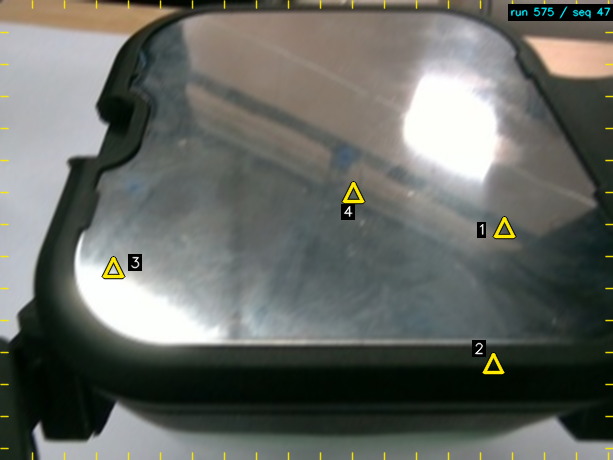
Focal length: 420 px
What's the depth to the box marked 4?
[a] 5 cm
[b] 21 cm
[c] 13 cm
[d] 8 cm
[d]
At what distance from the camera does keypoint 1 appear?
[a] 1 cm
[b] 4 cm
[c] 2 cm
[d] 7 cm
[d]
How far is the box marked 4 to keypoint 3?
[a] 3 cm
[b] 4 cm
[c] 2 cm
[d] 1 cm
[b]
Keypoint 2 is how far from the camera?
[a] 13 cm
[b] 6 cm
[b]
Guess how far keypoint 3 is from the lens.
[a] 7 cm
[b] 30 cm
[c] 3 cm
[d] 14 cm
[a]
